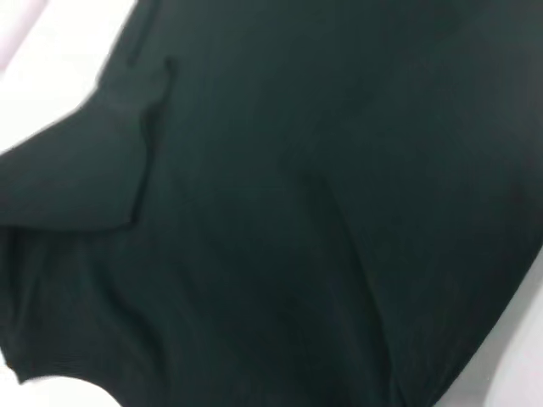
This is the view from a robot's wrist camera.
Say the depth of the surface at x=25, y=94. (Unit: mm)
About 641 millimeters.

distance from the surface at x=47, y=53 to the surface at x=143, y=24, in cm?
20 centimeters

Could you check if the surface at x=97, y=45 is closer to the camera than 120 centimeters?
yes

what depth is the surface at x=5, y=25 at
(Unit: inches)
Around 31 inches.

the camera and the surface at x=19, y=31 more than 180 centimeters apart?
no

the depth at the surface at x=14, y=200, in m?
It's roughly 0.51 meters from the lens.

